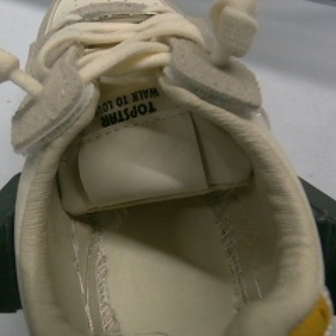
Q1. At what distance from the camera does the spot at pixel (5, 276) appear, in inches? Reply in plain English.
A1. The distance between the lens and the spot at pixel (5, 276) is 2.4in.

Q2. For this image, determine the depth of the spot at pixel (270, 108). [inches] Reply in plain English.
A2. From the lens, the spot at pixel (270, 108) is about 5.5in away.

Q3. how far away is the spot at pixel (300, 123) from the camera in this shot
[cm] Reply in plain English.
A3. Measured from the camera, the spot at pixel (300, 123) is 13.8cm away.

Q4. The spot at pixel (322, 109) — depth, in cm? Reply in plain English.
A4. The distance between the lens and the spot at pixel (322, 109) is 14.2cm.

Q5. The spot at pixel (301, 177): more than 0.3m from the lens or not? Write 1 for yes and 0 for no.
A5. 0

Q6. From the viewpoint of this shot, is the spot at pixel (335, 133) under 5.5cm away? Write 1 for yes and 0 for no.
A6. 0

